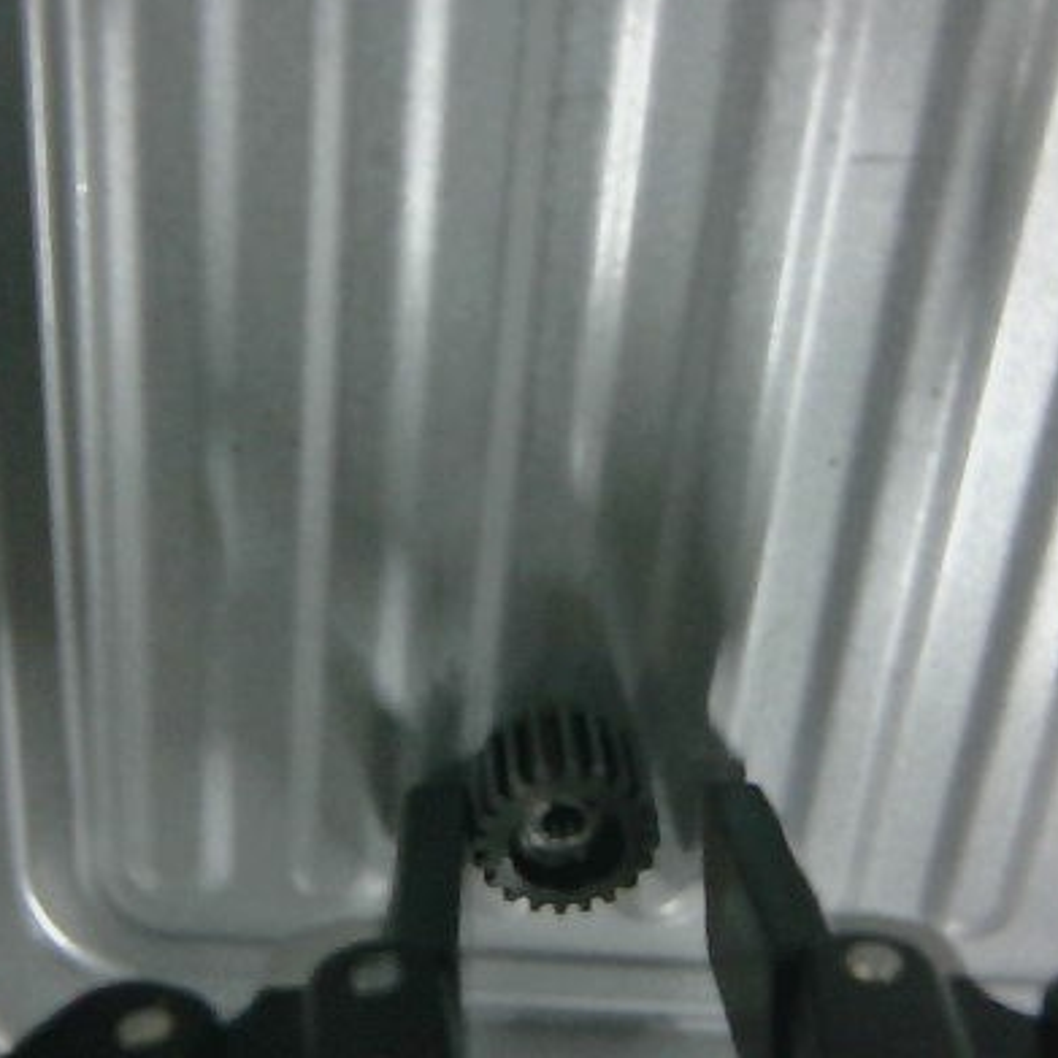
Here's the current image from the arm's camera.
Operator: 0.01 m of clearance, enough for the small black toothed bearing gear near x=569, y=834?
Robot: no
